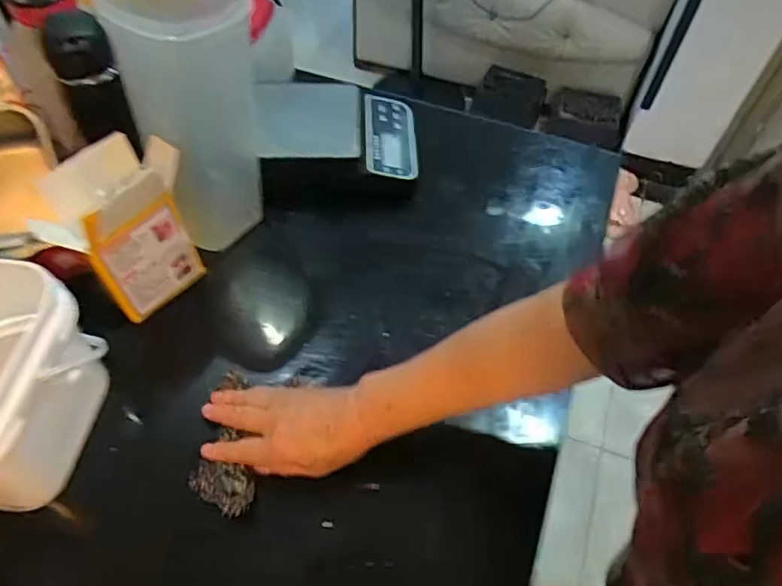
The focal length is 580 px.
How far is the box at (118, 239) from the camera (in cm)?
58.1
